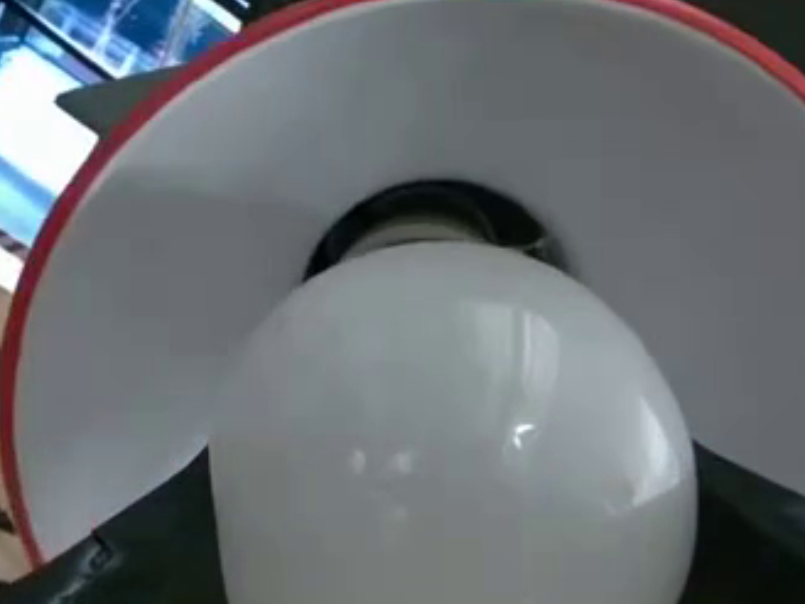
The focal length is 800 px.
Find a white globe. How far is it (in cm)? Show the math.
Position in the image: (455, 497)
Edge pixels: (219, 520), (690, 471)
Size in the image = sqrt((690 - 219)^2 + (520 - 471)^2) = 474 px
Actual size ≈ 4.9 cm
Distance from the camera = focal length * actual size / size in the image = 800 * 4.9 / 474 = 8.3 cm
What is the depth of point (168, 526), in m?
0.075
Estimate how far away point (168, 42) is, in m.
3.132
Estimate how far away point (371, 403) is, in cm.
7.8
